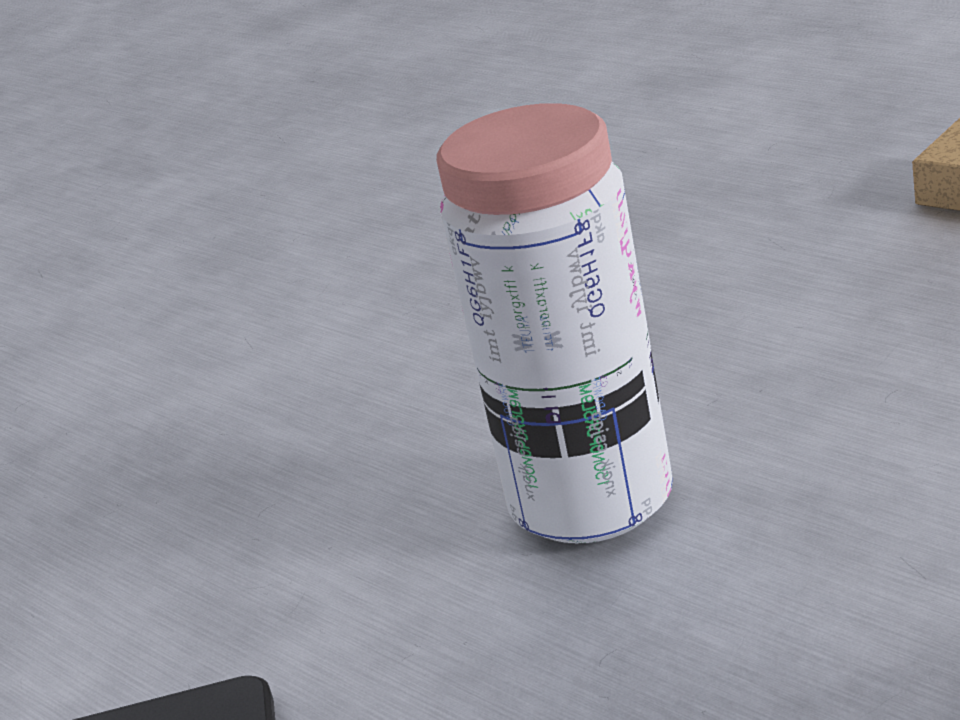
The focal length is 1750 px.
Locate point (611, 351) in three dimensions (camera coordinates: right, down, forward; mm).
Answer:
(44, -3, 584)

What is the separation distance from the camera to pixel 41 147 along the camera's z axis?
108.3 centimetres

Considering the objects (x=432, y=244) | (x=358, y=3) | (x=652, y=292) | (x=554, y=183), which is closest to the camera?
(x=554, y=183)

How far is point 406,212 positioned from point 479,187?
344 mm

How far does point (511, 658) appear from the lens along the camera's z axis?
1.894 feet

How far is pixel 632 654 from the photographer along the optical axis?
0.567m

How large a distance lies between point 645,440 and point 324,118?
481 millimetres

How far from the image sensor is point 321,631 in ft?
1.999

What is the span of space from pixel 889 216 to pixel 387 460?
10.38 inches

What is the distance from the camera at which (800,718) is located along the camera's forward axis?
52.7 cm

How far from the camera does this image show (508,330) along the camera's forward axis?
1.894ft

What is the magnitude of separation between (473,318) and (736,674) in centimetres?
14.5

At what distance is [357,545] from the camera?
650 millimetres

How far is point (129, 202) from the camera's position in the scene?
3.212 ft

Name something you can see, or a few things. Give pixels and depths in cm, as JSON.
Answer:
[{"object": "jar", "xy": [556, 320], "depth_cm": 57.1}]

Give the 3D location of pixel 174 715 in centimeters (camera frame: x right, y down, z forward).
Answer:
(-10.0, 11.6, 57.2)

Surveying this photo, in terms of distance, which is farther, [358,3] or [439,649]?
[358,3]

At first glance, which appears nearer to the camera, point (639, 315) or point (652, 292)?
point (639, 315)
